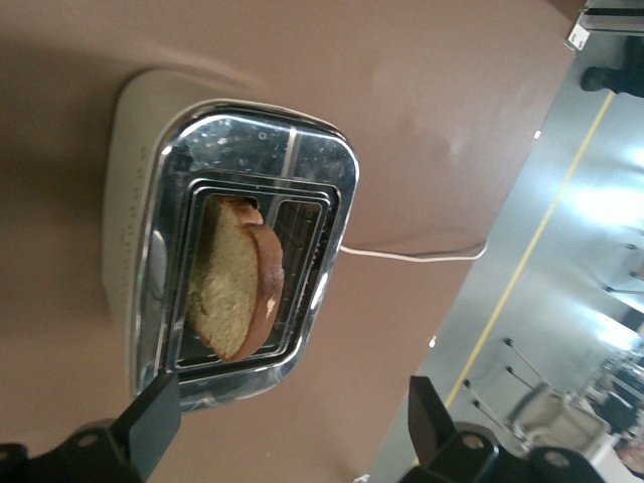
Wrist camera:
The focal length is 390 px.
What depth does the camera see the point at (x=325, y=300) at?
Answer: 62.2 centimetres
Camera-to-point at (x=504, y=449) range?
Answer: 10.6 centimetres
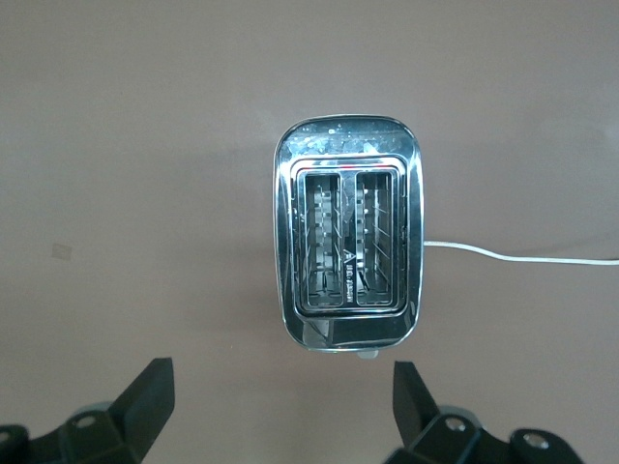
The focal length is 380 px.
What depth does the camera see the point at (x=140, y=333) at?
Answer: 59.6 centimetres
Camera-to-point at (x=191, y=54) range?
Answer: 54.0 centimetres
